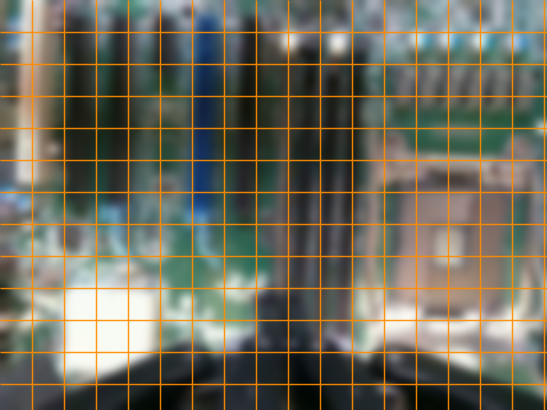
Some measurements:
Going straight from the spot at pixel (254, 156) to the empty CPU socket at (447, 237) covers 9.6 cm.
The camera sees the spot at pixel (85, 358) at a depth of 20.8 cm.
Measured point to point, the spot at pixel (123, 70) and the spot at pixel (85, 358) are 13.8 cm apart.
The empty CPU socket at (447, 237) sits 20.6 cm from the camera.
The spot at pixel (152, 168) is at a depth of 20.9 cm.
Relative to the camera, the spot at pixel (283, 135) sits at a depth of 20.3 cm.
